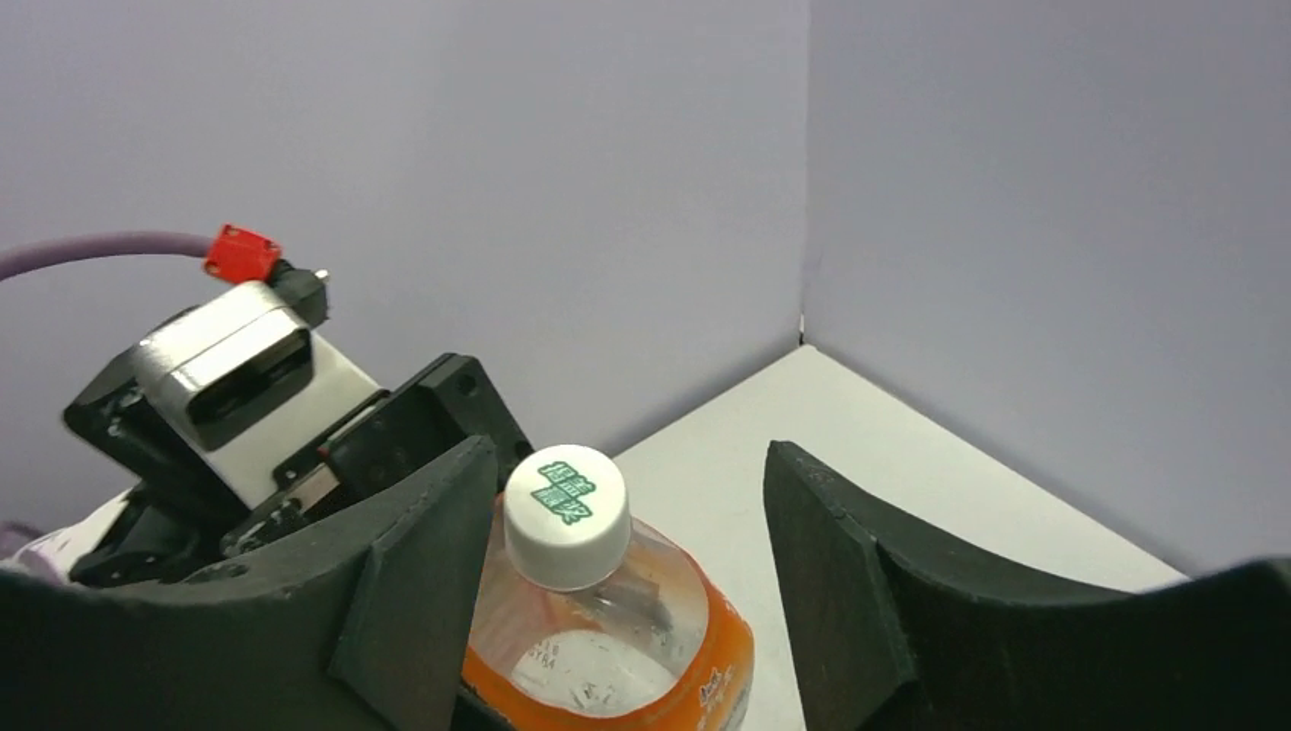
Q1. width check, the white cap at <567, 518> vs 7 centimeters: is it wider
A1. nope

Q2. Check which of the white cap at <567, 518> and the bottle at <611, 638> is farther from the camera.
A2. My answer is the bottle.

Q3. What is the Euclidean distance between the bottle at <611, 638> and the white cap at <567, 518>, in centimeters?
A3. I get 5.1 centimeters.

